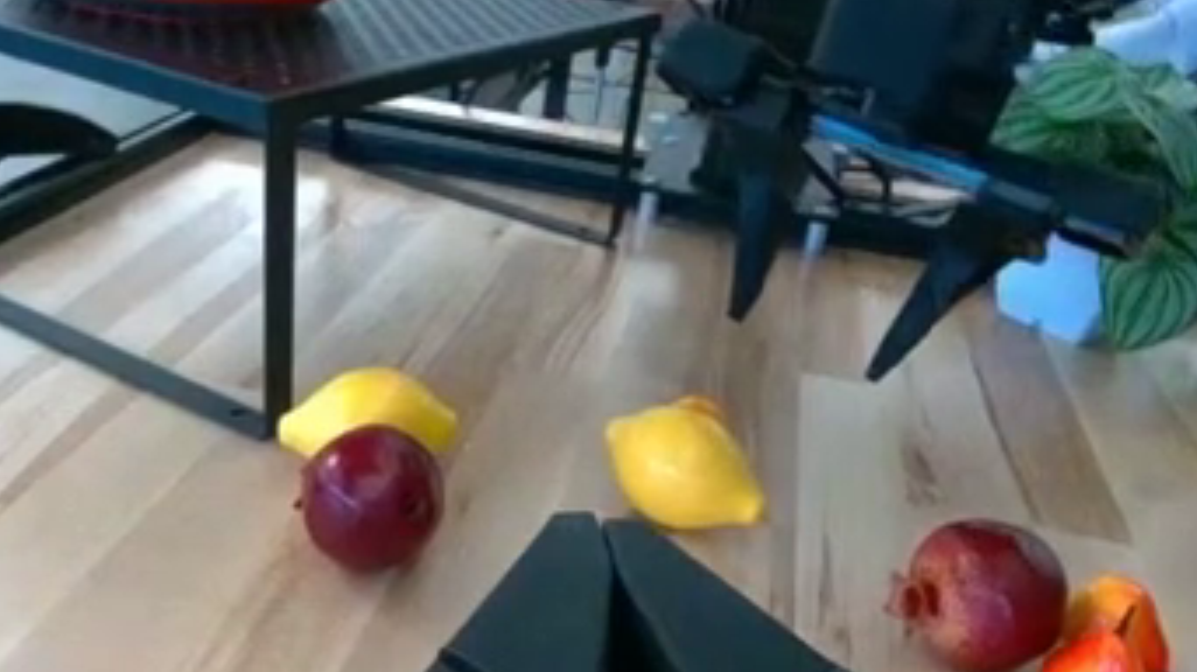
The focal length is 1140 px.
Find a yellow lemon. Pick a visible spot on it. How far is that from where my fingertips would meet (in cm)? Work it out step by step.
Where the fingertips would meet: pixel (595, 589), depth ≈ 11.0 cm
Yellow lemon: pixel (680, 467), depth ≈ 41.3 cm
Forward = object depth - fingertip depth = 41.3 - 11.0 = 30.3 cm
Right of the fingertips ≈ 5.9 cm
Down from the fingertips ≈ 0.8 cm
Distance = √(forward² + right² + down²) = √(30.3² + 5.9² + 0.8²) = 30.9 cm
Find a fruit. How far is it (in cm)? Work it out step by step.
Pixel: (978, 596)
Edge pixels: (939, 652), (1034, 536)
Span in pixels = √((1034 - 939)² + (652 - 536)²) = 150 px
Physical span ≈ 4.9 cm
Distance from the camera = focal length · physical span / span in pixels = 1140 · 4.9 / 150 = 37.2 cm
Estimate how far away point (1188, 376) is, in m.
0.612
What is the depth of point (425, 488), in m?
0.379
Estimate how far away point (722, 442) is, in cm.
42.1
